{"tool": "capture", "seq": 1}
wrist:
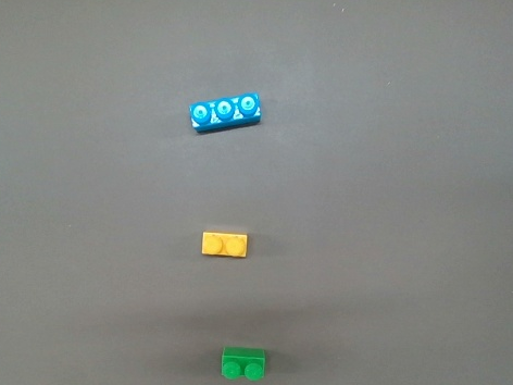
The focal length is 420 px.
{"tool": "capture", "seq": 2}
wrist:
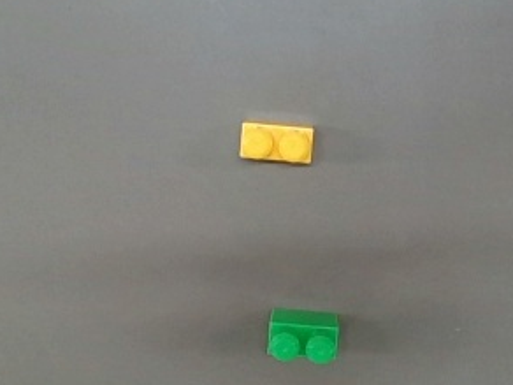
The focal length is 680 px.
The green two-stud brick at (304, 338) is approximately 4.2 cm in width.
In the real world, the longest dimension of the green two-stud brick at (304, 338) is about 6.4 cm.
